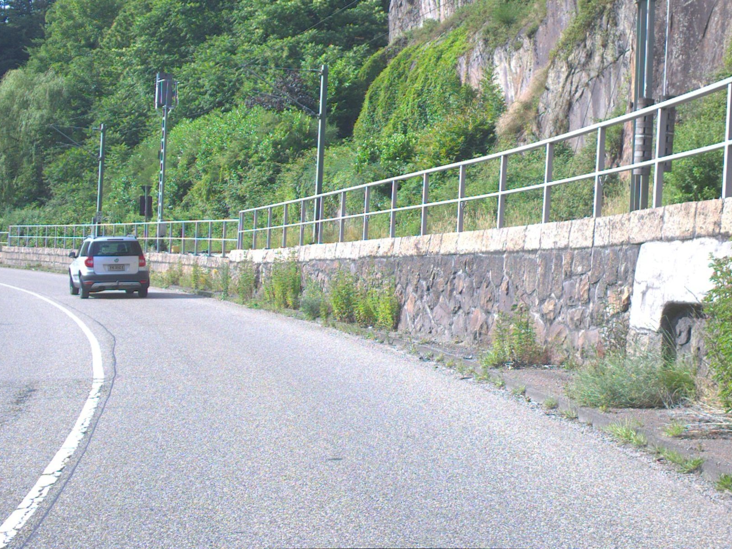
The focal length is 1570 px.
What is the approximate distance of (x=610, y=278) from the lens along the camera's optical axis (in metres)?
16.4

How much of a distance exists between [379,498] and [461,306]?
42.8 ft

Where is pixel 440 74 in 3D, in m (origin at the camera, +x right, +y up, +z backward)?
(3.26, 8.70, -68.65)

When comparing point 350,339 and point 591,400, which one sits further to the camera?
point 350,339

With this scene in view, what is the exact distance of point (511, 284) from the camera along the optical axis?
67.3ft

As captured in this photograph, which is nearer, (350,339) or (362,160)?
(350,339)

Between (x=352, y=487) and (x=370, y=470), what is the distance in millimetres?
844

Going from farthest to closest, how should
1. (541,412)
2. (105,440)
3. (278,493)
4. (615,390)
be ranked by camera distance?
(541,412) → (615,390) → (105,440) → (278,493)

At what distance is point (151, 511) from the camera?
9159 mm

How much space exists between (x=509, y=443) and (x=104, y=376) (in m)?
7.54

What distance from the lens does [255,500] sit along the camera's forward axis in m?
9.51

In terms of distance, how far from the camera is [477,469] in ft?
35.4

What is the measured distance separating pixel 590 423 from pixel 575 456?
78.5 inches

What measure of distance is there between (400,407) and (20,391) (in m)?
4.39

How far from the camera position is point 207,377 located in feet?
59.8

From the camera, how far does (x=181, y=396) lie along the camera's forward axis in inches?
632

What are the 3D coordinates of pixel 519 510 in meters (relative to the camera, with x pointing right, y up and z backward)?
(0.89, -1.36, -9.07)

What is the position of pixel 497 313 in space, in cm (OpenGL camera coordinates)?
(175, -52, -2086)

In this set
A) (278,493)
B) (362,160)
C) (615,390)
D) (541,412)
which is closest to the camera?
(278,493)

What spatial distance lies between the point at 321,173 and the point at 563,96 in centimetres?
1956

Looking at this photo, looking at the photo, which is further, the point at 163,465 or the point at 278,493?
the point at 163,465

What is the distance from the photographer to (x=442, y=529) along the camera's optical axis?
28.0 ft

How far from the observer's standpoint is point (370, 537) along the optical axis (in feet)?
27.1
